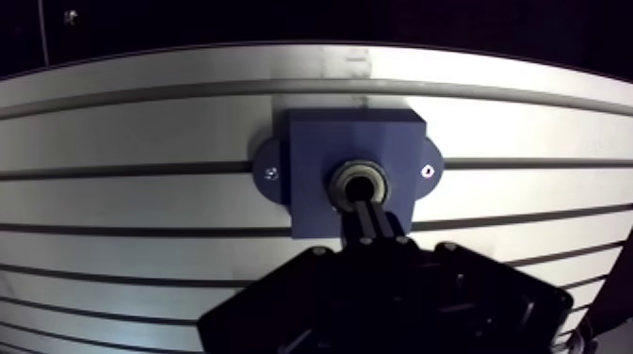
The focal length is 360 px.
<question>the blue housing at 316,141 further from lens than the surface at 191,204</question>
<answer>nope</answer>
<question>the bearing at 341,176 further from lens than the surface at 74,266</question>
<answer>nope</answer>
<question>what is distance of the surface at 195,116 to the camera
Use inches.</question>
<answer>around 8.1 inches</answer>
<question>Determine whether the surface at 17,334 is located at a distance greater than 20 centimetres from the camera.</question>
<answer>yep</answer>
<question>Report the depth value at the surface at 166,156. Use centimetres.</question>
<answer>around 21.6 centimetres</answer>
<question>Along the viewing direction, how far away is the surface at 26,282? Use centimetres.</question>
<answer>around 26.9 centimetres</answer>
